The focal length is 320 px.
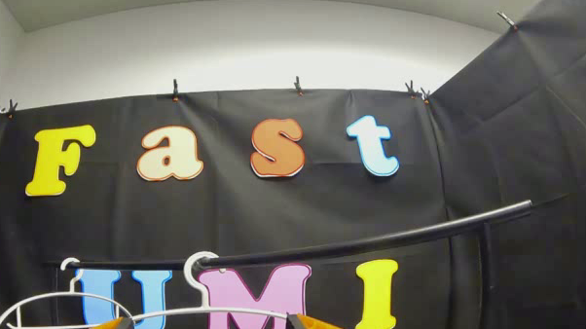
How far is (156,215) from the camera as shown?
88.1cm

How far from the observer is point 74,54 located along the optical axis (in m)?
1.462

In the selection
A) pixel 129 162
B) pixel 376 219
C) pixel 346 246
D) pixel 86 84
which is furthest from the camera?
pixel 86 84

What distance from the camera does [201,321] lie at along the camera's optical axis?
0.766 m

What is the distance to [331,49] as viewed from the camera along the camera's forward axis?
1.812m

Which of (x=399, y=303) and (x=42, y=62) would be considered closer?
(x=399, y=303)

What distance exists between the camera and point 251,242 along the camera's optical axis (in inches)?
35.82

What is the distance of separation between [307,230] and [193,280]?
23.96 inches

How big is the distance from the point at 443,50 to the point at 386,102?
4.565 ft

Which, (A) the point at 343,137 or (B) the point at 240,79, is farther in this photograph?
(B) the point at 240,79

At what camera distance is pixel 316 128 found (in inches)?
45.20

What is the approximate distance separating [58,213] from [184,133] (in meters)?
0.541

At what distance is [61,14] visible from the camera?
1.509 metres

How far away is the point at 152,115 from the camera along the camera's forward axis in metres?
1.034

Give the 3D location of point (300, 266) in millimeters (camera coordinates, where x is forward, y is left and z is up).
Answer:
(900, -35, -345)

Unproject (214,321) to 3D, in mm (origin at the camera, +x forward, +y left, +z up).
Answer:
(774, 199, -518)

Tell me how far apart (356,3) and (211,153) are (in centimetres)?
205.5

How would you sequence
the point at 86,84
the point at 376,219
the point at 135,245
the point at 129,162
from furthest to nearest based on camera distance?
the point at 86,84 → the point at 376,219 → the point at 129,162 → the point at 135,245

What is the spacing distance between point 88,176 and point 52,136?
262mm

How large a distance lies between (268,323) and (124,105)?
100.1 centimetres

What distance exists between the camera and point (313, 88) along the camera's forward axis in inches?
50.08

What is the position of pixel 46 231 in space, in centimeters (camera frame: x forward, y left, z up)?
(74.6, 78.1, -24.7)

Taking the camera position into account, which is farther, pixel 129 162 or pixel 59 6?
pixel 59 6
